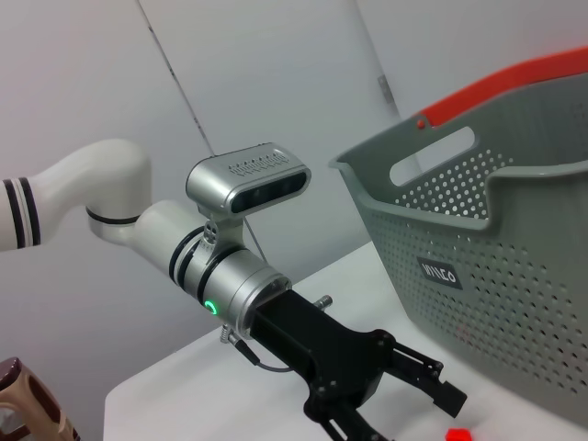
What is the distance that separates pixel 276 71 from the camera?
0.83 meters

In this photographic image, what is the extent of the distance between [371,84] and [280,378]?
0.49 metres

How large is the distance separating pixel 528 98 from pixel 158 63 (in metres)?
0.49

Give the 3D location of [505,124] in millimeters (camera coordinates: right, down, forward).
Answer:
(228, -110, 619)

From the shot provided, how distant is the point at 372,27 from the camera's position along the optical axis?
83.6 centimetres

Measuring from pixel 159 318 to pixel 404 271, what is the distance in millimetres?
501

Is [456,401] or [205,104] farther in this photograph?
[205,104]

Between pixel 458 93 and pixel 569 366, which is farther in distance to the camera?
pixel 458 93

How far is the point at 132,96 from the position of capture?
2.618ft

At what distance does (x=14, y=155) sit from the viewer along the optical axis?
2.563 feet

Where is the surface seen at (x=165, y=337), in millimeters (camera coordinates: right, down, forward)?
(-213, 181, 893)

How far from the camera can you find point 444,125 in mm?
606

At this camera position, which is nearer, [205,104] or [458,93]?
[458,93]

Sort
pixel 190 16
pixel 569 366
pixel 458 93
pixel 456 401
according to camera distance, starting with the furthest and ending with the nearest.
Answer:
1. pixel 190 16
2. pixel 458 93
3. pixel 456 401
4. pixel 569 366

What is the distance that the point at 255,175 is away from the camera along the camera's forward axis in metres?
0.42

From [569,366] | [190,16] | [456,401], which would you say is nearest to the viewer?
[569,366]

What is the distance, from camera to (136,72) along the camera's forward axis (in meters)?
0.79

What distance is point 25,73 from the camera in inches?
29.92

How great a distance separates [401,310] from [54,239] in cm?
51.6

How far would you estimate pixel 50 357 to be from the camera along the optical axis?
0.86 m

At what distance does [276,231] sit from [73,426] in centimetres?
45.0

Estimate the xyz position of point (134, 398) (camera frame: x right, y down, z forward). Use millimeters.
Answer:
(-215, 228, 734)

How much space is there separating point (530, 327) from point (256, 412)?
30.9 centimetres
